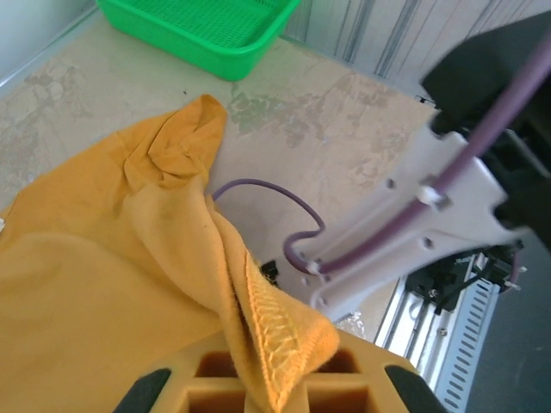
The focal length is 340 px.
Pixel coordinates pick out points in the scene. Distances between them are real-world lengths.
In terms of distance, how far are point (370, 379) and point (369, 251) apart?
0.486 feet

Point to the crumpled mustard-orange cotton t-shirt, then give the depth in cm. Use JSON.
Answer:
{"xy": [103, 284], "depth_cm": 41.6}

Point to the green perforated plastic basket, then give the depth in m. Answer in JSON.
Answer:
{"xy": [185, 39], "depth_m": 0.523}

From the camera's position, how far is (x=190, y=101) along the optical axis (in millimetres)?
582

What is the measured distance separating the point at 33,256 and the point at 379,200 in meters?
0.441

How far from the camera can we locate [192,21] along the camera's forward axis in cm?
66.3

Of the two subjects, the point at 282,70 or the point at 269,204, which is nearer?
the point at 269,204

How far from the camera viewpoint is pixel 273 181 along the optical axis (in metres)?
0.529

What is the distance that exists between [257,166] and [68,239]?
286 mm

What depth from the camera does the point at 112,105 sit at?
22.35 inches

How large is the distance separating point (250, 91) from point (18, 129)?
0.386 m

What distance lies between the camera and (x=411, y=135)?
1.926ft

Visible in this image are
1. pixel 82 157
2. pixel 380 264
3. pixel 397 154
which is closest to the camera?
pixel 380 264

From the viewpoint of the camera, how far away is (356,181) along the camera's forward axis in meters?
0.541

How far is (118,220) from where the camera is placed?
46.5cm

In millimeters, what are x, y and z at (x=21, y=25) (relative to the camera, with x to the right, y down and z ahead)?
(-472, -338, 628)

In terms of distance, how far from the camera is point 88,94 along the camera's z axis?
1.881 feet

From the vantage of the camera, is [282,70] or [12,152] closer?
[12,152]

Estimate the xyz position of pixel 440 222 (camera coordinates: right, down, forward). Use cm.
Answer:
(8.5, 0.9, 16.8)
